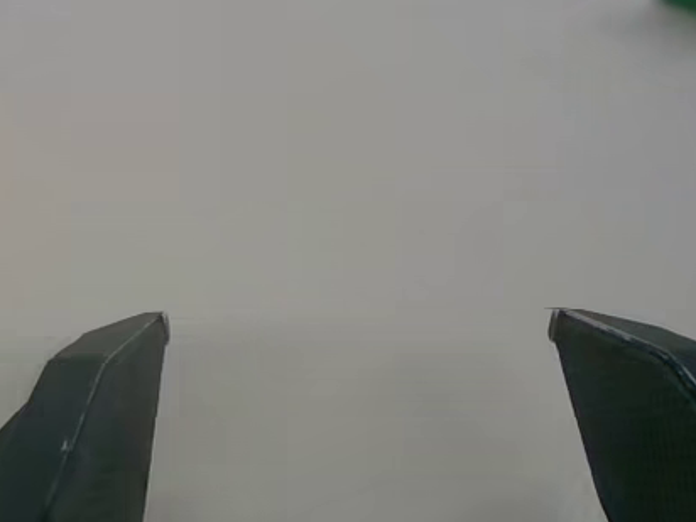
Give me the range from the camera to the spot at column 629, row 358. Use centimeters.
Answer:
about 8.2 centimetres
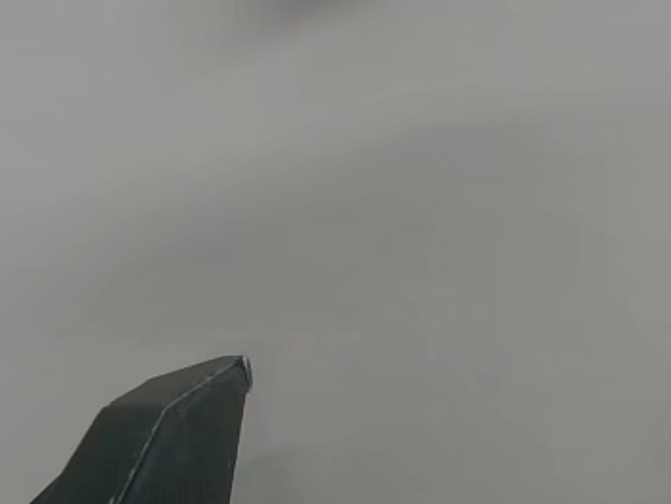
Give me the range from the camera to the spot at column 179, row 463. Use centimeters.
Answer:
about 7.6 centimetres
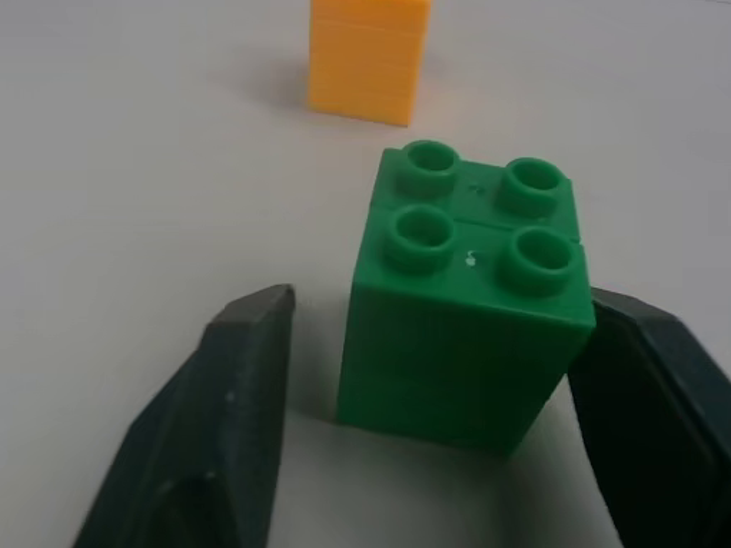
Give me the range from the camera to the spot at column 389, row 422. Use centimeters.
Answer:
about 9.5 centimetres
